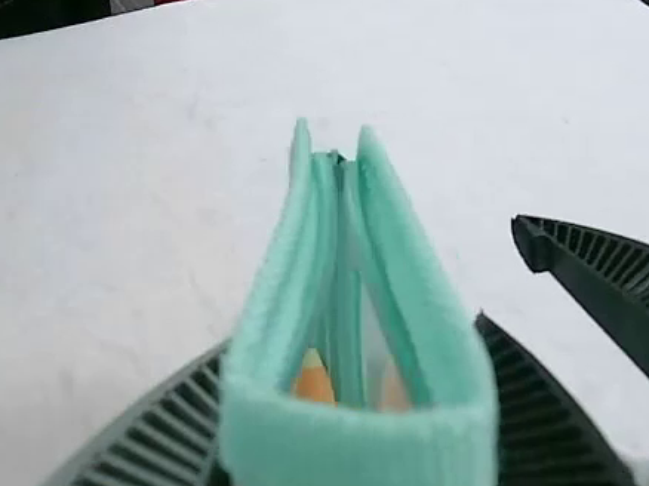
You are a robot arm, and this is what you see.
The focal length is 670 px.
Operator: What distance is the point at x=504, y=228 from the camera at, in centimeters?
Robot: approx. 36.5 cm
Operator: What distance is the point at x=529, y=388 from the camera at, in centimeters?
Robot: approx. 9.9 cm
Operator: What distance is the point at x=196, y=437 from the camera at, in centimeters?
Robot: approx. 9.4 cm
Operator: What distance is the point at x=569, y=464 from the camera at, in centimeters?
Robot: approx. 8.8 cm
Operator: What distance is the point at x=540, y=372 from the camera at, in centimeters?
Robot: approx. 10.2 cm
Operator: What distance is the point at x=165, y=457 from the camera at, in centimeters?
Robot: approx. 9.0 cm
